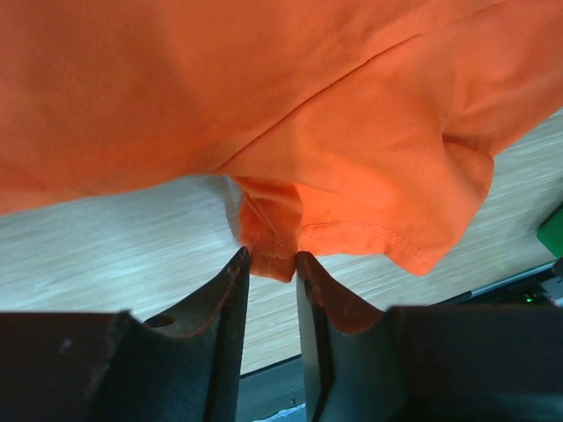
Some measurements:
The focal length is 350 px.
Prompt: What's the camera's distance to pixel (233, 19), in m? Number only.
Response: 0.099

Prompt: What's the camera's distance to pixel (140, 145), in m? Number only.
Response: 0.109

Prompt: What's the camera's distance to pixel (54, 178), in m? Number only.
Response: 0.107

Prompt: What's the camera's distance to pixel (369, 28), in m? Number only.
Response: 0.106

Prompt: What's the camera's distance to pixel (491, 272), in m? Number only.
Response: 0.307

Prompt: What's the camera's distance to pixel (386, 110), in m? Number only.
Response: 0.120

